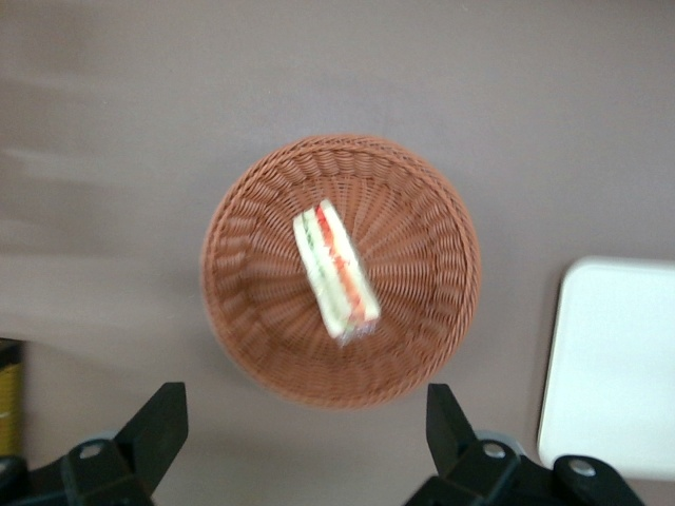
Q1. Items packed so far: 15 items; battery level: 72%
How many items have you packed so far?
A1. I have packed 15 items so far.

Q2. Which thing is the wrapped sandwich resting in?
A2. The round wicker basket

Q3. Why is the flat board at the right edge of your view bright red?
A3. The flat board at the right edge is not red; it is white.

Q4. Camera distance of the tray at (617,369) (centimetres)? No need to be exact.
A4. Roughly 50 cm from the viewpoint.

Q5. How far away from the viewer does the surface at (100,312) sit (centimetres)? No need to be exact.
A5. Maybe 49 cm.

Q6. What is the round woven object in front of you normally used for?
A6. Holding or serving items

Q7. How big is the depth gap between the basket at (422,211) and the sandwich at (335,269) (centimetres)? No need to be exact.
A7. I'd say 7 cm.

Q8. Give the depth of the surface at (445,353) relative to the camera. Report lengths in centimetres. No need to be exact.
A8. I'd estimate 44 cm.

